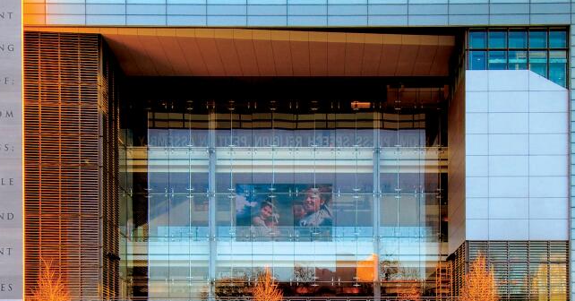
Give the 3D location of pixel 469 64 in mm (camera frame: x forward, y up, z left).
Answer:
(44345, 4052, -8540)

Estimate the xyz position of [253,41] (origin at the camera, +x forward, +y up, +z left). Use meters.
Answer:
(45.32, 5.24, 1.62)

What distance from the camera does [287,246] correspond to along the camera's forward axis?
5098 cm

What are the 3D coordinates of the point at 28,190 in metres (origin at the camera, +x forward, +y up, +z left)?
(43.26, -1.84, 11.99)

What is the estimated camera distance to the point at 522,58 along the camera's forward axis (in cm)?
4444

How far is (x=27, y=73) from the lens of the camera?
43570mm

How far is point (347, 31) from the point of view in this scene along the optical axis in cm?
4512

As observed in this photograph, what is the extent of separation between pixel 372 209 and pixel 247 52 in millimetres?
11267

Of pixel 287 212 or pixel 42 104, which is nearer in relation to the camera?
pixel 42 104

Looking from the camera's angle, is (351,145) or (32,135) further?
(351,145)

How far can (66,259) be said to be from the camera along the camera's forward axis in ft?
142

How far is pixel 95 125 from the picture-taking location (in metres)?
44.0

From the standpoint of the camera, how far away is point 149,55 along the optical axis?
155ft

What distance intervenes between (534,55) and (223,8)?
14731 mm

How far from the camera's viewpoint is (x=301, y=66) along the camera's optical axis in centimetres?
4916

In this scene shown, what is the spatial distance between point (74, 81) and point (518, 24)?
2087 cm

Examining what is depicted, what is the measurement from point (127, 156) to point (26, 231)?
8.84 metres

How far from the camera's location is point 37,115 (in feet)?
143

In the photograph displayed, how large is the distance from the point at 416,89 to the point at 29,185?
21186 mm

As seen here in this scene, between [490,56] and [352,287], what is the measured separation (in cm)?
1450

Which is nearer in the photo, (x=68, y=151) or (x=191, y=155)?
(x=68, y=151)
